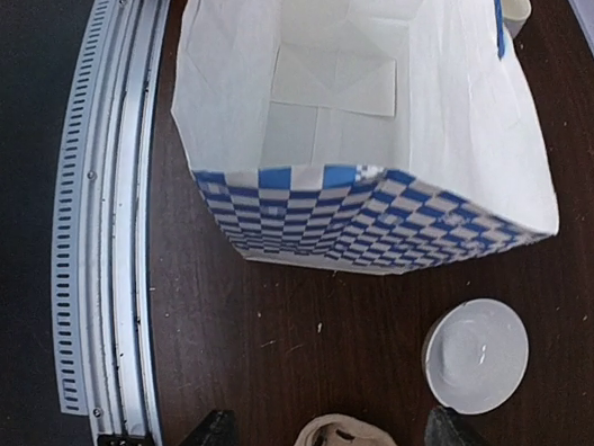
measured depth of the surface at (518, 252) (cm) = 41.0
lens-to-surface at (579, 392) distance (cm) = 37.5
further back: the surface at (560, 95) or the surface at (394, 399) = surface at (560, 95)
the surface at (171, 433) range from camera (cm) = 36.1
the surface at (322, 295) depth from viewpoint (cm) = 39.5
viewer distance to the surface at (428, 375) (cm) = 32.1
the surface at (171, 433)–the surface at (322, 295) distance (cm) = 22.9
